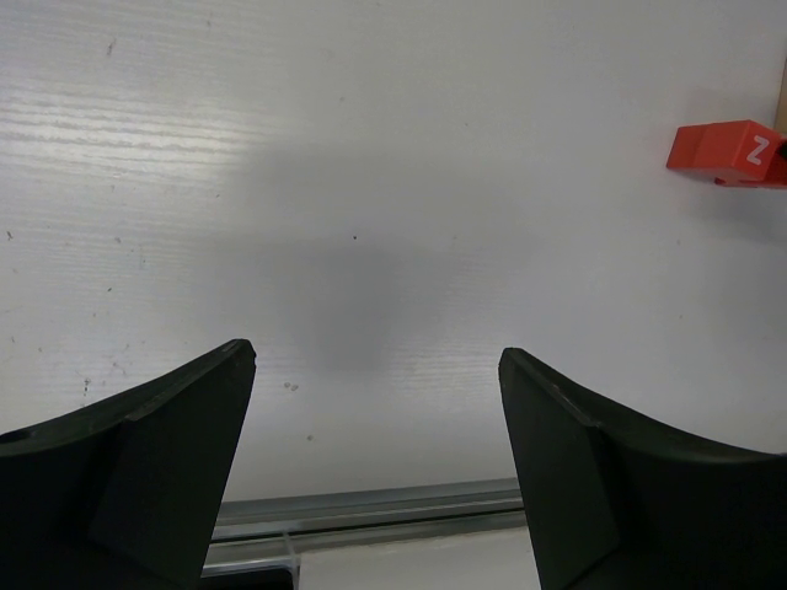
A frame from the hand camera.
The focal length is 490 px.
How far does the hand need to go straight ahead to be even with the red-orange block at (733, 150) in mm? -> 183
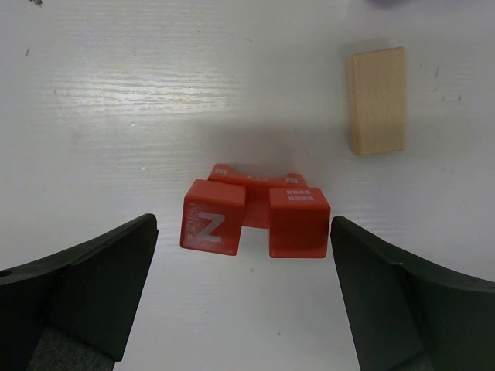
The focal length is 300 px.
How far does the hand need to go straight ahead to be even with the pale tan block at (375, 73) in mm? -> 76
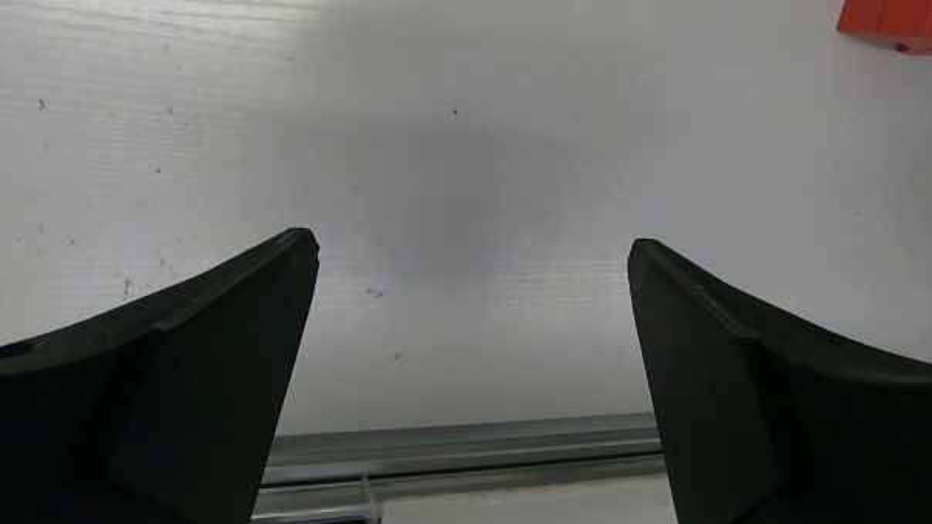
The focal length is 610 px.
How far does the hand need to go straight ahead to be even with the red-orange cube at (931, 14) in mm? -> 176
